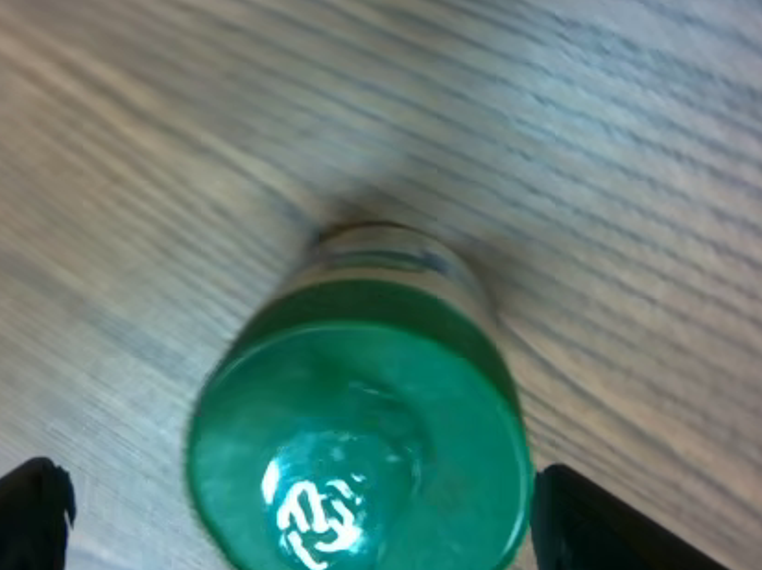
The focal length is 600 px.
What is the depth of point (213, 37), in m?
0.176
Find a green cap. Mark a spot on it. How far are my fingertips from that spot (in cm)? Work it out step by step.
Where the fingertips would meet: at (312, 493), depth ≈ 9.5 cm
Green cap: at (362, 467), depth ≈ 10.1 cm
Ahead = object depth - fingertip depth = 10.1 - 9.5 = 0.6 cm
Right of the fingertips ≈ 0.8 cm
Down from the fingertips ≈ -0.2 cm
Straight-line distance = √(ahead² + right² + down²) = √(0.6² + 0.8² + (-0.2)²) = 1.0 cm
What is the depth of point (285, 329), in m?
0.105
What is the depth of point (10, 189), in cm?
20.1
